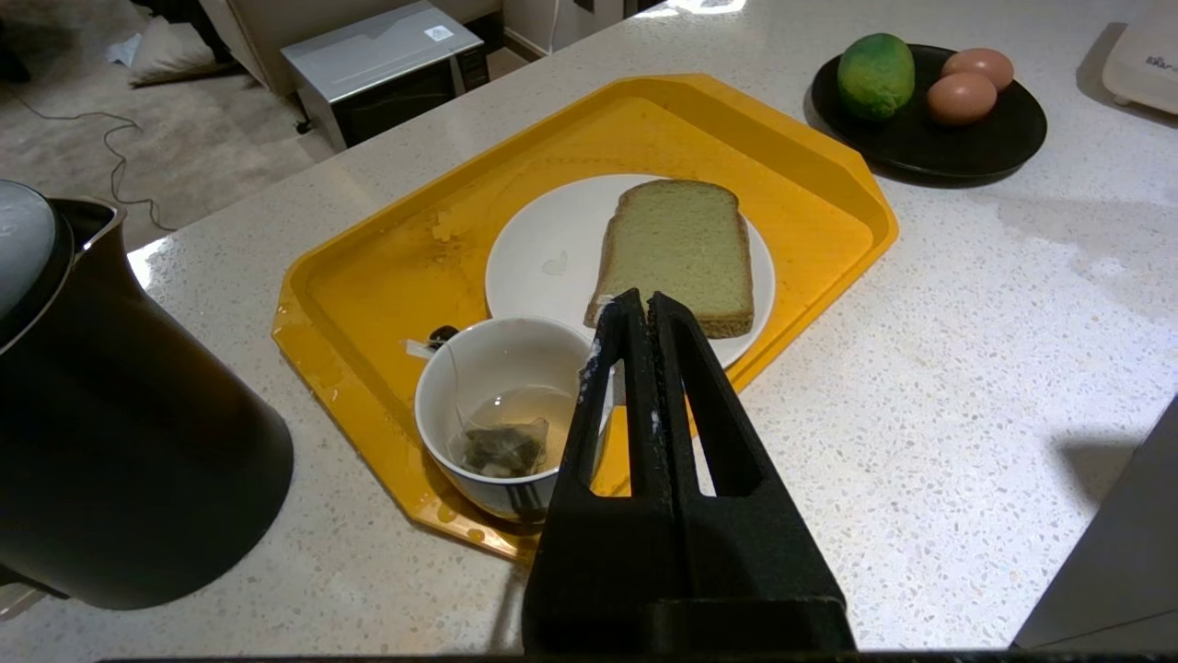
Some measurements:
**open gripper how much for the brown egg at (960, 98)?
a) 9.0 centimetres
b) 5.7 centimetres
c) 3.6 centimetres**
b)

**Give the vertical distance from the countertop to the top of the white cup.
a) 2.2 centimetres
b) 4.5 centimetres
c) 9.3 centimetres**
c)

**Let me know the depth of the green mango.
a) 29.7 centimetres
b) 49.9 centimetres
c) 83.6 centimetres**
b)

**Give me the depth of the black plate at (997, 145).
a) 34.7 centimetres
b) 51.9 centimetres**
b)

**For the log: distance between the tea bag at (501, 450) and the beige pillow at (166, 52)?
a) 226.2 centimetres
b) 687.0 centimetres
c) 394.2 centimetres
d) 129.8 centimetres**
a)

